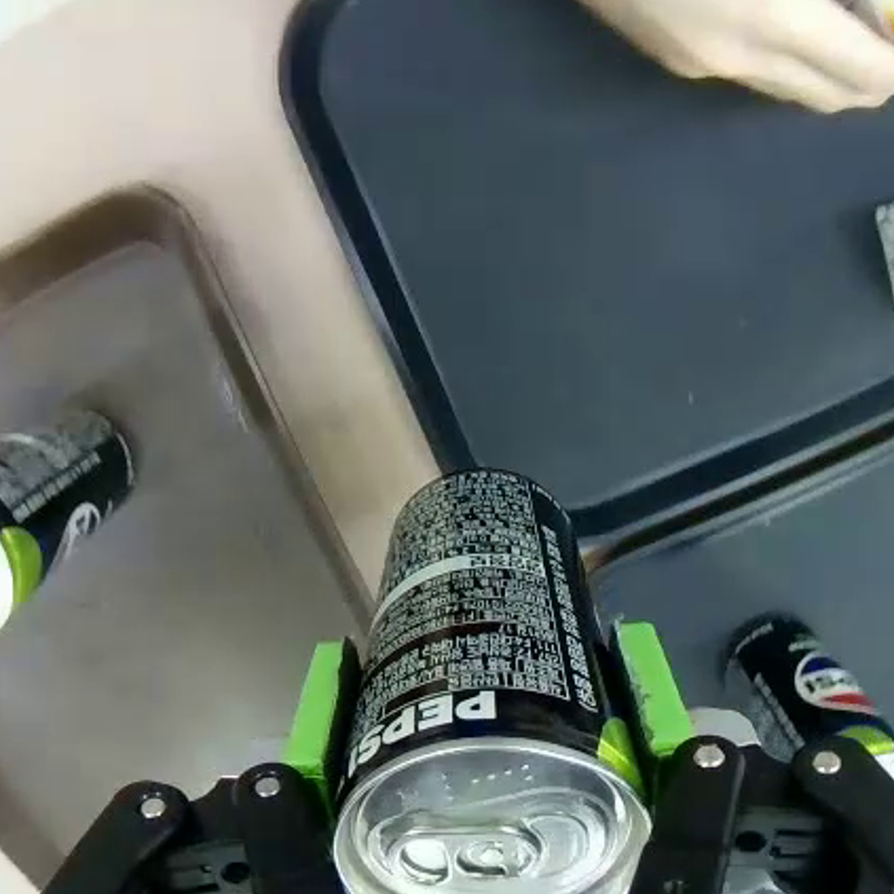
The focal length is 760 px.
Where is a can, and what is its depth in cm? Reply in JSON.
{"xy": [474, 584], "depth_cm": 13.5}
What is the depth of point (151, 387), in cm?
29.8
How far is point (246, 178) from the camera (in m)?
0.277
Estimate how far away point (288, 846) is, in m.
0.087
